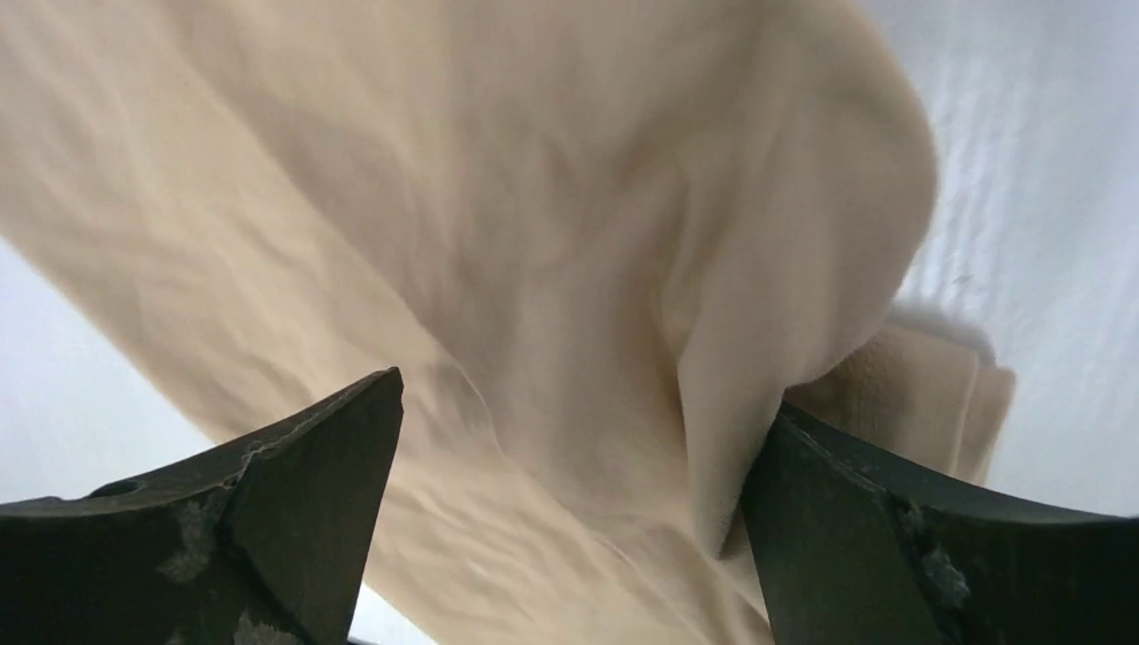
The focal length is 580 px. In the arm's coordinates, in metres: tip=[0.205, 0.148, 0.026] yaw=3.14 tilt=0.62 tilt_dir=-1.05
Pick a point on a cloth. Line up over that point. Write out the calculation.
Cloth: at (571, 204)
Going straight down, the gripper lands at: (576, 371)
Error right in the picture ≈ -0.002 m
Error up in the picture ≈ 0.045 m
Picture right, in the arm's axes = (cos(yaw), sin(yaw)) = (cos(3.14), sin(3.14)) = (-1.000, 0.002)
Picture up, in the arm's axes = (-sin(yaw), cos(yaw)) = (-0.002, -1.000)
Move = error right * picture right + error up * picture up = -0.002 * (-1.000, 0.002) + 0.045 * (-0.002, -1.000) = (0.002, -0.045) m
New position = tip + move = (0.205, 0.148) + (0.002, -0.045) = (0.207, 0.103) m
Length of the move = sqrt(0.002^2 + (-0.045)^2) = 0.045 m
Already lined up (within 0.02 m)? 0.045 >= 0.02, so no
